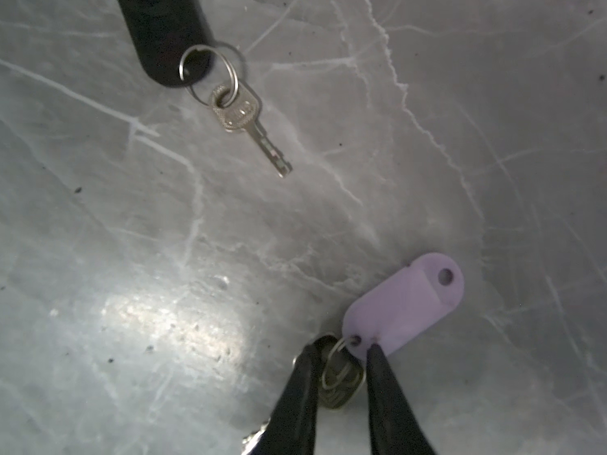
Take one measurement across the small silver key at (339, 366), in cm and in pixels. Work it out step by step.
Actual size ≈ 2.4 cm
Edges: (337, 337), (343, 406)
Apparent size = √((343 − 337)² + (406 − 337)²) = 69 px
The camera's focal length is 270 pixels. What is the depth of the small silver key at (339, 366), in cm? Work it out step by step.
Depth = focal length × actual size ÷ apparent size = 270 × 2.4 ÷ 69 = 9.4 cm
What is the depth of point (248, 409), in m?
0.068
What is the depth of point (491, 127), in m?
0.104
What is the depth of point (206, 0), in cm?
9.3
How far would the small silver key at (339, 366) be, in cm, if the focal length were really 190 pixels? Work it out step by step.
Depth = focal length × actual size ÷ apparent size = 190 × 2.4 ÷ 69 = 6.6 cm
